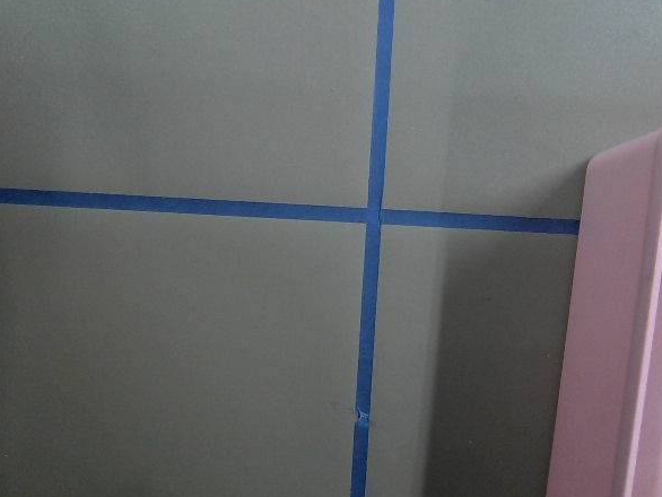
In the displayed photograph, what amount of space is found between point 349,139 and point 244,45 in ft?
0.298

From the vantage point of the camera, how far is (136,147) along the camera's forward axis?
1.143 feet

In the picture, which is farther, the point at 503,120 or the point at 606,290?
the point at 503,120

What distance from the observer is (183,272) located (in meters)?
0.354

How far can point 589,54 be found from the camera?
1.100ft

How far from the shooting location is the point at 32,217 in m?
0.354

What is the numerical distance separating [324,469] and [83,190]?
249 mm

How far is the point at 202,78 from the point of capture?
343 millimetres

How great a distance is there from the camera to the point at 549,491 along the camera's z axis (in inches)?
13.89

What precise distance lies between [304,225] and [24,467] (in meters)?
0.257

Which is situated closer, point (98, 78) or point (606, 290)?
point (606, 290)

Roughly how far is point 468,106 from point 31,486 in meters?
0.395

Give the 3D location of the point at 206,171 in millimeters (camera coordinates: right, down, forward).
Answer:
(-82, -51, 348)

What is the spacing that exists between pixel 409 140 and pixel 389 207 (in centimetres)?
4.6

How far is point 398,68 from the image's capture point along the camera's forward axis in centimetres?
33.9

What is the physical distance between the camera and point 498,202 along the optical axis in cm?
34.5

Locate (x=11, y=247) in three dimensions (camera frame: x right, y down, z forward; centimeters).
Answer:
(-21.4, 0.0, 35.6)

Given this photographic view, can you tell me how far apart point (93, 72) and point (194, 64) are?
6.7 centimetres

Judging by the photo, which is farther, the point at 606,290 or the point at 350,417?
the point at 350,417

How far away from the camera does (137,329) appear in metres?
0.358

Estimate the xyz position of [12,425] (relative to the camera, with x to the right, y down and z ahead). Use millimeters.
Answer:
(-219, 122, 366)
